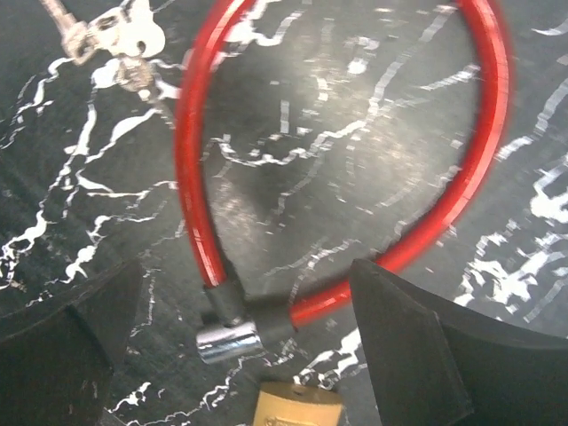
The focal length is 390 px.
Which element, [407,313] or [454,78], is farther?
[454,78]

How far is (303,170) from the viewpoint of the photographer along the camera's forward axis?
22.0 cm

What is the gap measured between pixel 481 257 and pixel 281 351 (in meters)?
0.138

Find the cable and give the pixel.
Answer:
[486, 133]

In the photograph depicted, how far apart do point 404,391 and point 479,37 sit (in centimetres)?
17.6

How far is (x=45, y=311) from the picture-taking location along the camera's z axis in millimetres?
86

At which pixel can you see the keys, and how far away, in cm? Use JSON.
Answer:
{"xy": [113, 40], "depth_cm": 19.4}

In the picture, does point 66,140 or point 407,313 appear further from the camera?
point 66,140

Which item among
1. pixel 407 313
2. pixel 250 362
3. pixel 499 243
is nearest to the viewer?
pixel 407 313

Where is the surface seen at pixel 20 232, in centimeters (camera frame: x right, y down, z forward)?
(-16.6, 1.2, 22.7)

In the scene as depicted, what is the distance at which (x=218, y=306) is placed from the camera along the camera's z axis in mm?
226

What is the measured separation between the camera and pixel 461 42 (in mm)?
202

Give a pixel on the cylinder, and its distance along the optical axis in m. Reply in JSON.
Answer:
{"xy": [232, 337], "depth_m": 0.230}

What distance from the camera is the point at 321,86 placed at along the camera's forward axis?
206 millimetres

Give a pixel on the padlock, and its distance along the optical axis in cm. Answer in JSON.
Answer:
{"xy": [300, 409], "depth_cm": 25.6}

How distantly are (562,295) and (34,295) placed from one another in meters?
0.338

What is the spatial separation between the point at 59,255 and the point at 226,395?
0.150 meters

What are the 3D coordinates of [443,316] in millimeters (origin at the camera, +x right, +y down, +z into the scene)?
(35, 23, 88)

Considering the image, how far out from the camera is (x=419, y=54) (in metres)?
0.203

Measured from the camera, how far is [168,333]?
0.831ft

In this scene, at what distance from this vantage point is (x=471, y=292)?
248 mm
